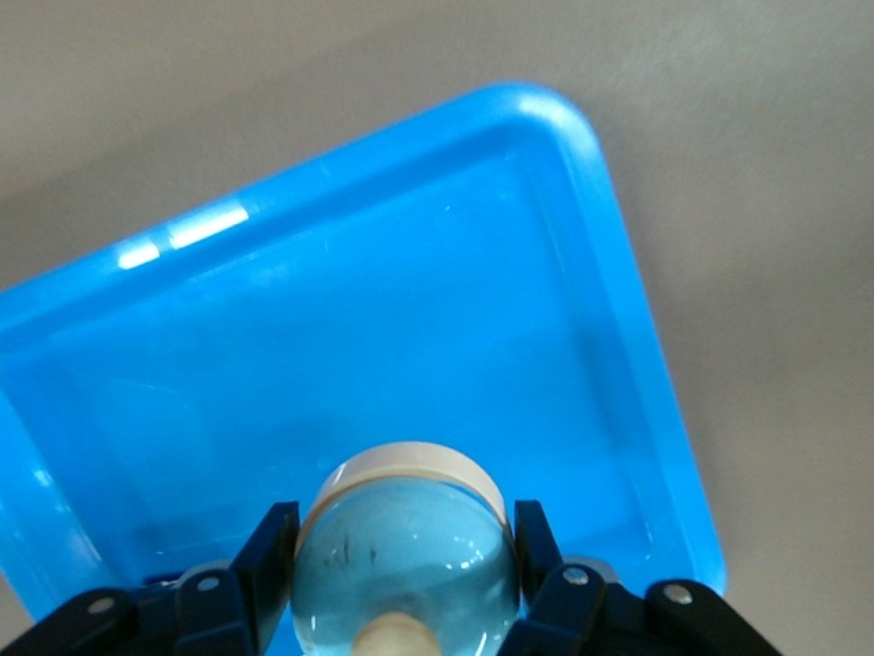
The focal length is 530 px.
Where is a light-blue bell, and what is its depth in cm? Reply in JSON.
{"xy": [404, 561], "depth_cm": 12.0}
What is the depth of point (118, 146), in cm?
23.9
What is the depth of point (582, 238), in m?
0.213
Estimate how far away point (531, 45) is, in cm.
22.0
